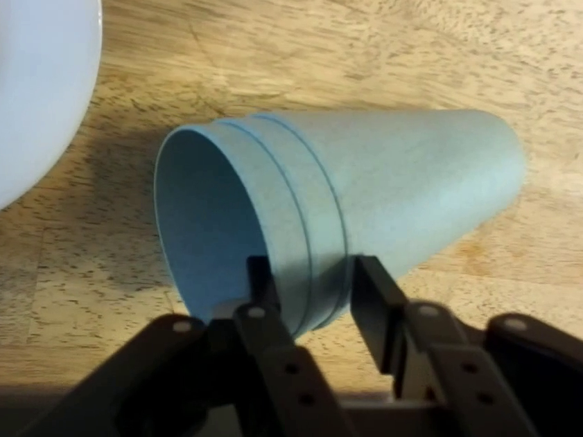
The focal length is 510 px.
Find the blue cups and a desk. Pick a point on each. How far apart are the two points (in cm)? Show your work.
Blue cups: at (364, 185), depth ≈ 17.1 cm
Desk: at (94, 289), depth ≈ 24.5 cm
Gap across the image ≈ 11.8 cm
Depth gap = 24.5 − 17.1 = 7.4 cm
Straight-line distance = √(gap across the image² + depth gap²) = √(11.8² + 7.4²) = 13.9 cm
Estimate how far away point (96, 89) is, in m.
0.213
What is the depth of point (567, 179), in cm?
32.3
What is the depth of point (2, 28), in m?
0.190
